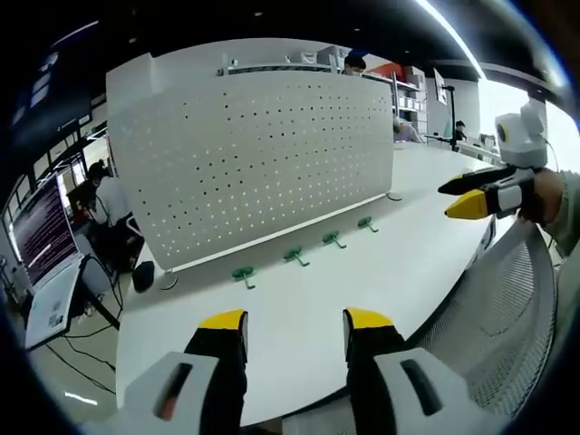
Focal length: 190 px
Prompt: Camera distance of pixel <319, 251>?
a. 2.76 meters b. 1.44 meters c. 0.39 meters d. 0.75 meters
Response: c. 0.39 meters

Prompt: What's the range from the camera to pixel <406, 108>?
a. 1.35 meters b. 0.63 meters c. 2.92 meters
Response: c. 2.92 meters

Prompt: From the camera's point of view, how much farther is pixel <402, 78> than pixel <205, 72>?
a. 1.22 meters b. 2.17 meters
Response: a. 1.22 meters

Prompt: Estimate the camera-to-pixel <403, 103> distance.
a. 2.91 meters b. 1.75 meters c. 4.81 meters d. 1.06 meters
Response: a. 2.91 meters

